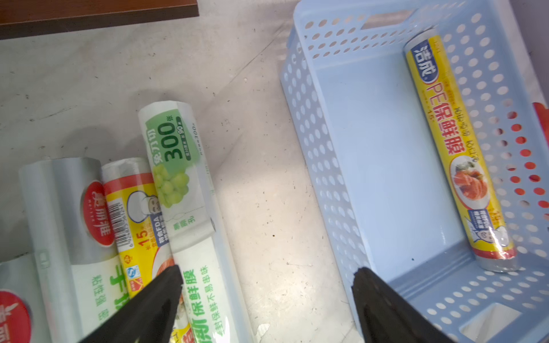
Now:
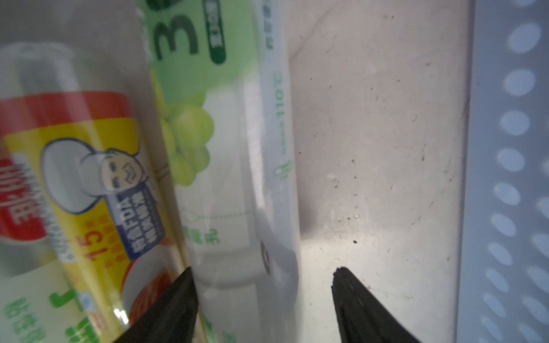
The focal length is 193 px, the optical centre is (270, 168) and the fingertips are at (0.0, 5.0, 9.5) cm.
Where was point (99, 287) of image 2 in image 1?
[143, 261]
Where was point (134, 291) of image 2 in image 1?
[159, 263]
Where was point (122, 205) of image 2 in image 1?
[156, 219]
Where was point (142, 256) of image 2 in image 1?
[162, 246]
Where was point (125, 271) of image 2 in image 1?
[155, 252]
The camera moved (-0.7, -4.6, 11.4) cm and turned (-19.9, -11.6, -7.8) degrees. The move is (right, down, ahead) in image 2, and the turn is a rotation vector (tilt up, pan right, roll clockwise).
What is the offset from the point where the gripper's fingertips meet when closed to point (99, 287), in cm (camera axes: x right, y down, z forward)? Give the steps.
Same point in image 1: (143, 261)
Lens distortion: small
With the camera's turn undone = (143, 261) rotated by (19.9, 11.6, 7.8) degrees = (195, 171)
Disparity in y = 171 - 287 = -116 px
Pixels from centre = 171 - 168 = 3 px
Depth = (focal length · move down - pixels from centre · move ahead) / disparity = (193 · (-4.6) - 3 · 11.4) / (-116) = (-887.8 - 34.2) / (-116) = -922 / (-116) = 7.9 cm
Right of the camera ≈ -7.1 cm
Down from the camera ≈ 4.6 cm
From the fingertips = (right, down, depth) - fingertips = (-7.1, 4.6, 7.9) - (0.0, 5.0, 9.5) = (-7.1, -0.4, -1.6) cm
Between the fingers? no
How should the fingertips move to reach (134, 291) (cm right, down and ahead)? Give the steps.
Same point in image 1: (159, 263)
Lens distortion: small
With the camera's turn undone = (159, 263) rotated by (19.9, 11.6, 7.8) degrees = (207, 174)
Disparity in y = 174 - 291 = -117 px
Pixels from centre = 174 - 168 = 6 px
Depth = (focal length · move down - pixels from centre · move ahead) / disparity = (193 · (-4.6) - 6 · 11.4) / (-117) = (-887.8 - 68.4) / (-117) = -956.2 / (-117) = 8.2 cm
Right of the camera ≈ -5.8 cm
Down from the camera ≈ 4.9 cm
From the fingertips = (right, down, depth) - fingertips = (-5.8, 4.9, 8.2) - (0.0, 5.0, 9.5) = (-5.8, -0.1, -1.3) cm
Between the fingers? no
